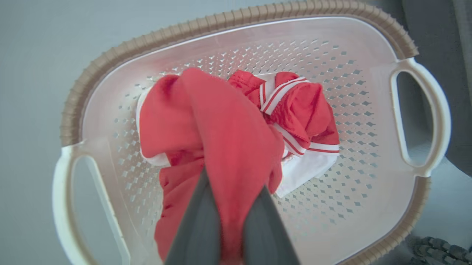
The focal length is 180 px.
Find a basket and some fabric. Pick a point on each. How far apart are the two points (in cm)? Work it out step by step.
Basket: at (336, 41), depth ~ 18.1 cm
Fabric: at (287, 98), depth ~ 20.8 cm
Gap across the image ~ 6.9 cm
Depth gap = 20.8 - 18.1 = 2.7 cm
Distance = sqrt(gap across the image**2 + depth gap**2) = sqrt(6.9**2 + 2.7**2) = 7.4 cm
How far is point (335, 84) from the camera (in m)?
0.234
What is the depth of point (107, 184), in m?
0.141
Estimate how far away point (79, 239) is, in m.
0.101
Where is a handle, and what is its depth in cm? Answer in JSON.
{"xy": [408, 66], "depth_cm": 15.7}
